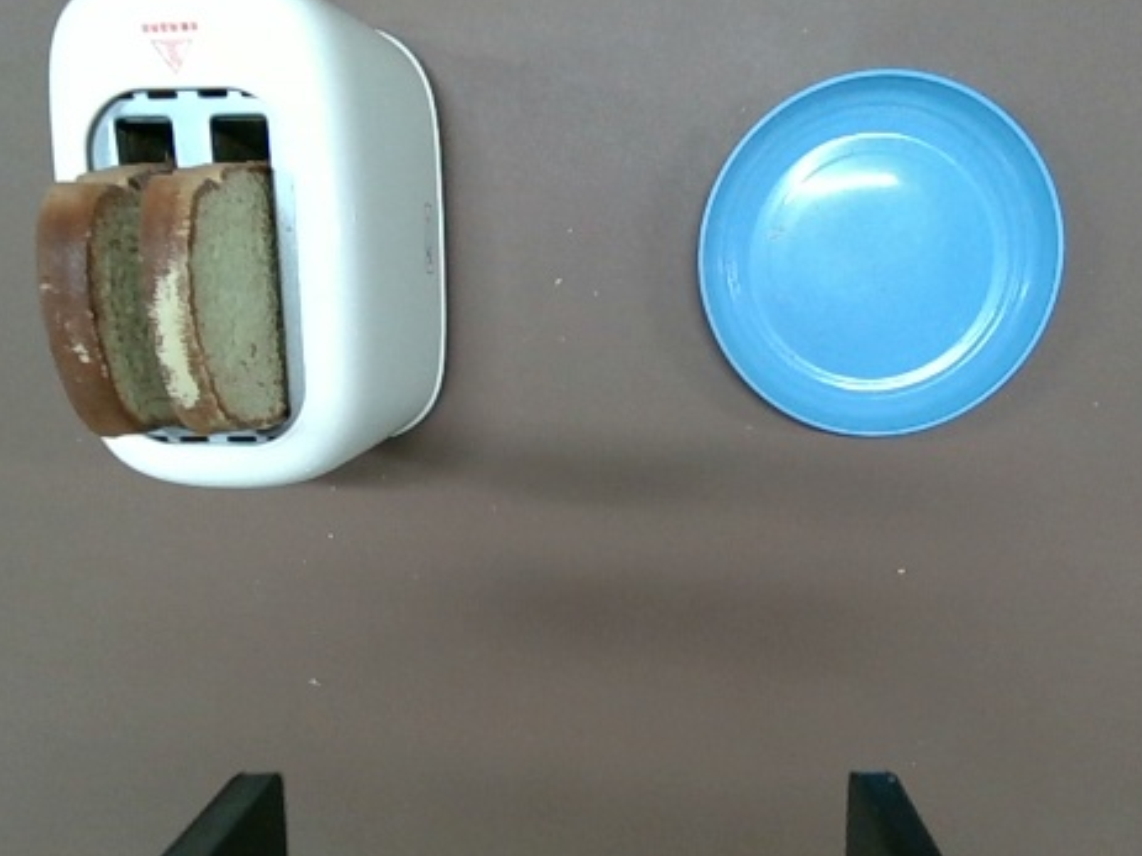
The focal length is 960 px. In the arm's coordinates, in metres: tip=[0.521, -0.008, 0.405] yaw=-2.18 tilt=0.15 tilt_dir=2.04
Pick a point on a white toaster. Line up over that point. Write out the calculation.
White toaster: pixel (336, 225)
Where the gripper would land: (662, 381)
Gap right in the picture ≈ -0.131 m
Gap up in the picture ≈ 0.095 m
Picture right, in the arm's axes = (cos(yaw), sin(yaw)) = (cos(-2.18), sin(-2.18)) = (-0.572, -0.820)
Picture up, in the arm's axes = (-sin(yaw), cos(yaw)) = (0.820, -0.572)
Move = gap right · picture right + gap up · picture up = -0.131 · (-0.572, -0.820) + 0.095 · (0.820, -0.572) = (0.153, 0.053) m
Target = tip + move = (0.521, -0.008) + (0.153, 0.053) = (0.674, 0.045) m
Distance to move = √(0.153² + 0.053²) = 0.162 m
Lined up to begin with (within 0.02 m)? 0.162 ≥ 0.02, so no
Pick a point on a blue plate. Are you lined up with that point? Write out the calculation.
Blue plate: pixel (881, 250)
Where the gripper would land: (662, 381)
Gap right in the picture ≈ 0.125 m
Gap up in the picture ≈ 0.074 m
Picture right, in the arm's axes = (cos(yaw), sin(yaw)) = (cos(-2.18), sin(-2.18)) = (-0.572, -0.820)
Picture up, in the arm's axes = (-sin(yaw), cos(yaw)) = (0.820, -0.572)
Move = gap right · picture right + gap up · picture up = 0.125 · (-0.572, -0.820) + 0.074 · (0.820, -0.572) = (-0.011, -0.145) m
Target = tip + move = (0.521, -0.008) + (-0.011, -0.145) = (0.510, -0.153) m
Distance to move = √((-0.011)² + (-0.145)²) = 0.145 m
Lined up (within 0.02 m)? 0.145 ≥ 0.02, so no
